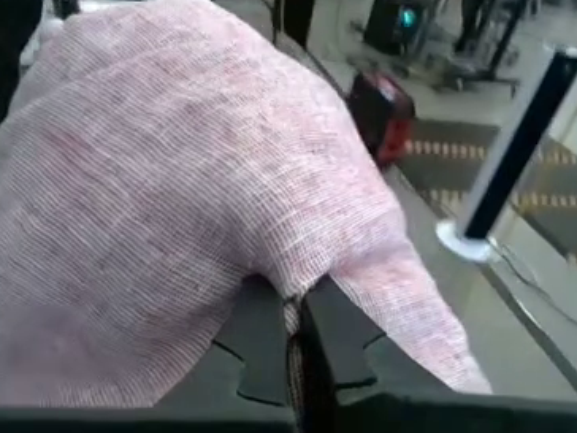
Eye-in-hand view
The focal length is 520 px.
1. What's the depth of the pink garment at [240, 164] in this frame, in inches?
4.0 inches
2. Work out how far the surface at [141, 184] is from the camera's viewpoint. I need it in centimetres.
10.1 centimetres
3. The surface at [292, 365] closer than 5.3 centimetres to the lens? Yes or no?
No
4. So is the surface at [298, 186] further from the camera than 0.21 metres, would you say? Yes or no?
No
